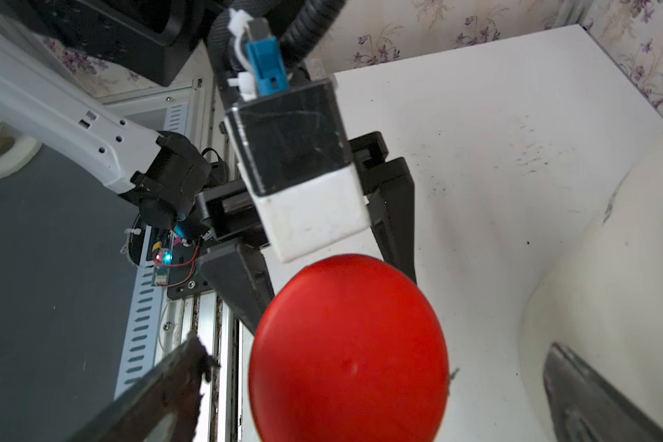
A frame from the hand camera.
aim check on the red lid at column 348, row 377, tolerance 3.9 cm yes
